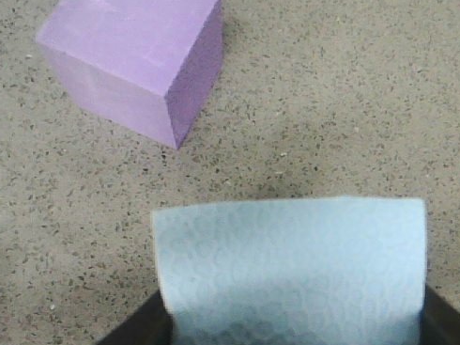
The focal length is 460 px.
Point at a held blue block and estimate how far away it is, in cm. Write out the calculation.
Location: (288, 271)
Edges: (174, 322), (420, 322)
Size in the image = 420 - 174 = 246 px
Real size ≈ 5.2 cm
Depth = focal length · real size / size in the image = 460 · 5.2 / 246 = 9.7 cm
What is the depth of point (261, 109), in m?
0.266
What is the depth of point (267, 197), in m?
0.251
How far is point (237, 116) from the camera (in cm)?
26.2
